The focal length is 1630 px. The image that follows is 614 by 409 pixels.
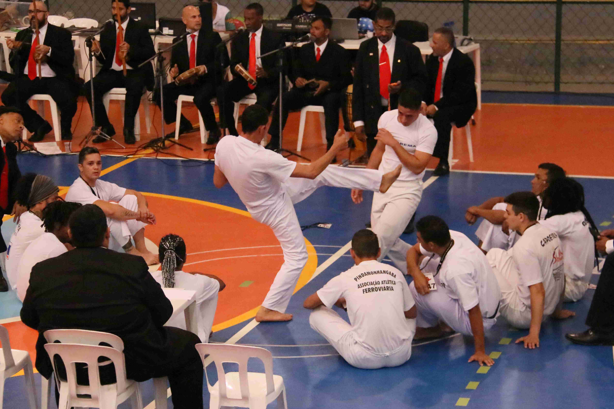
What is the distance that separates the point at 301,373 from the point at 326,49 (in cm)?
1068

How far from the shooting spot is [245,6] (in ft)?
107

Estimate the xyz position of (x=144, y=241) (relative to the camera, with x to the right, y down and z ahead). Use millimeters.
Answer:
(-1420, 326, 14236)

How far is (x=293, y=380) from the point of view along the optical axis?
32.3 ft

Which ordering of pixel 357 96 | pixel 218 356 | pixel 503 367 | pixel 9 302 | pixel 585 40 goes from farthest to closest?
pixel 585 40 > pixel 357 96 > pixel 9 302 > pixel 503 367 > pixel 218 356

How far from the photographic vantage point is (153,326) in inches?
304

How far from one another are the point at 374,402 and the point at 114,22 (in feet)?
44.6

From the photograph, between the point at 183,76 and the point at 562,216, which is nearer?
the point at 562,216

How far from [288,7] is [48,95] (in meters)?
10.5

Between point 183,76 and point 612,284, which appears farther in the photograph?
point 183,76

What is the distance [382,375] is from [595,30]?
20359mm

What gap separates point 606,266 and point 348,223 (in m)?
5.43

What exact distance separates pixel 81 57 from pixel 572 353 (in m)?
16.4

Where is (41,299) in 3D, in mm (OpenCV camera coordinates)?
(-1232, 440, 7541)

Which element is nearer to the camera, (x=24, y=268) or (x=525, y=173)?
(x=24, y=268)

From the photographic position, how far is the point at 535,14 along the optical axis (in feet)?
96.6

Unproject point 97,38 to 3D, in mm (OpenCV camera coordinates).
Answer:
(-3070, -2430, 23844)

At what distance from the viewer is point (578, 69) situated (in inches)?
1149

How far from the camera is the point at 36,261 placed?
1013cm

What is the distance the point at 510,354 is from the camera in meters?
10.4

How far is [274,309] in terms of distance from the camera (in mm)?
11441

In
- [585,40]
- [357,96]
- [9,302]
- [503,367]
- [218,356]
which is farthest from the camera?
[585,40]

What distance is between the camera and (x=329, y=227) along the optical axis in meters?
15.5
